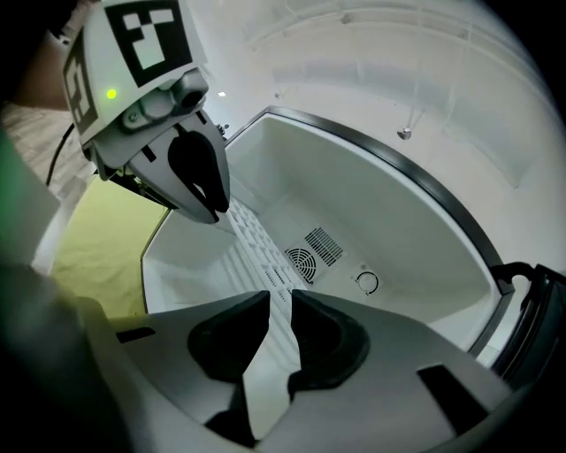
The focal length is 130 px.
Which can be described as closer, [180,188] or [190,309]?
[190,309]

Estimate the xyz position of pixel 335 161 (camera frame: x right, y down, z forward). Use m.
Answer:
(0.065, -0.075, 0.146)

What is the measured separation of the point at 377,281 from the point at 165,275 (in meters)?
0.471

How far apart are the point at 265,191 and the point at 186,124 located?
0.790 ft

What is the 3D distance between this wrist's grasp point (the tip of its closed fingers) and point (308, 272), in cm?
19.6

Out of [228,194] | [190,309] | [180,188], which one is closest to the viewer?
[190,309]

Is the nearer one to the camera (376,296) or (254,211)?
(376,296)

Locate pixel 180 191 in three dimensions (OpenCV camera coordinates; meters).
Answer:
(-0.084, -0.027, 0.095)

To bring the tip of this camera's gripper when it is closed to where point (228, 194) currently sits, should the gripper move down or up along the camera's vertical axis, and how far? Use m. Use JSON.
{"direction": "up", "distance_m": 0.088}

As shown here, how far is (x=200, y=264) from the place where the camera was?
13.02 inches

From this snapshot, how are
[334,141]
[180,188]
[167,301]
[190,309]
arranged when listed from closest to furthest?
[190,309]
[180,188]
[334,141]
[167,301]

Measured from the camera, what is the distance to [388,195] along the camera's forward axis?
4.24 inches

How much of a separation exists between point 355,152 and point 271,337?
379 mm

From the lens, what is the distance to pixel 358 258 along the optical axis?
0.842 feet

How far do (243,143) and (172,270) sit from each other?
1.091ft

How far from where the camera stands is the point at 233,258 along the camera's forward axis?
1.182 feet

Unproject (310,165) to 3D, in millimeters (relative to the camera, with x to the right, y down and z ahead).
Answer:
(48, -96, 209)

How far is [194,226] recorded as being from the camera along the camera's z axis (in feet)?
0.863

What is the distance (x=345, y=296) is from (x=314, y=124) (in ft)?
0.999

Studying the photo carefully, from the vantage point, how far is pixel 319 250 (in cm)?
29.3

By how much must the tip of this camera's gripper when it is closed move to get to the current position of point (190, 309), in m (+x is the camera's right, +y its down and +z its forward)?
(-0.039, -0.009, -0.053)

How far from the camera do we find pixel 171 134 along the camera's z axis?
0.252 feet

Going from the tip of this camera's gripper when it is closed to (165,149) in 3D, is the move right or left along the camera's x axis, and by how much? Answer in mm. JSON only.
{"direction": "left", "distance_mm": 82}

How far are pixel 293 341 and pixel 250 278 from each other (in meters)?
0.183

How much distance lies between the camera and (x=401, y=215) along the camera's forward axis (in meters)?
0.106

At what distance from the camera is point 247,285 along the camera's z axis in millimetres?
322
